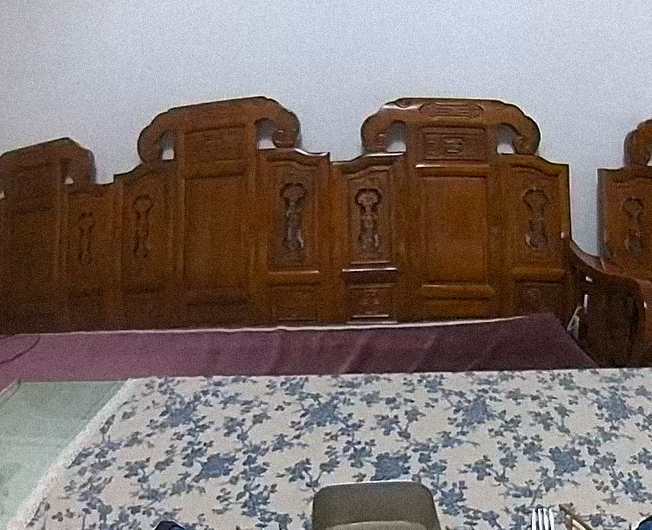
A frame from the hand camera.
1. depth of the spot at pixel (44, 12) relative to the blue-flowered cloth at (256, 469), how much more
98 centimeters
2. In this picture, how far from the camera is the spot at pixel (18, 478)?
65 centimeters
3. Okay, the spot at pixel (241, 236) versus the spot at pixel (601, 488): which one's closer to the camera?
the spot at pixel (601, 488)
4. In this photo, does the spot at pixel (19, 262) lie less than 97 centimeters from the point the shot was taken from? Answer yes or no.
no
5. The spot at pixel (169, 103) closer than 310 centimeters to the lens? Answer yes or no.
yes
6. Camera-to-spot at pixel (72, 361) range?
140 centimeters
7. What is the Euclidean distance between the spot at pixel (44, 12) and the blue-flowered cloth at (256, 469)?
184 centimeters
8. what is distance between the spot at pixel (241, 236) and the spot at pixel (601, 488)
126 centimeters
